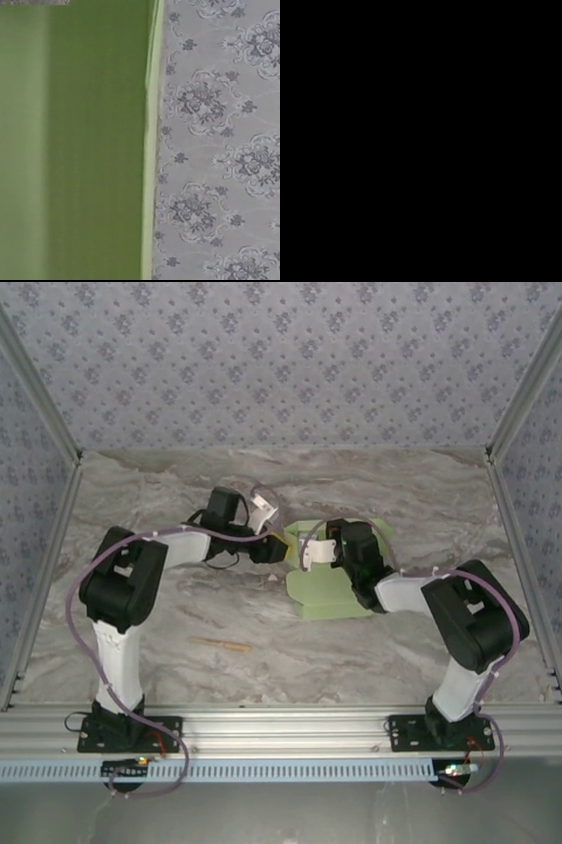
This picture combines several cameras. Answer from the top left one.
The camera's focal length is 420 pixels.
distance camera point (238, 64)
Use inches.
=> 16.5 inches
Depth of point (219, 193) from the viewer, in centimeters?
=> 43.5 centimeters
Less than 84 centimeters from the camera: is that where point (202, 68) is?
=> yes
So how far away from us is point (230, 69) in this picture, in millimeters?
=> 421 millimeters
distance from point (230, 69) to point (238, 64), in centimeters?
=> 0.9 centimeters
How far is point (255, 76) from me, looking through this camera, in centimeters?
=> 41.4 centimeters
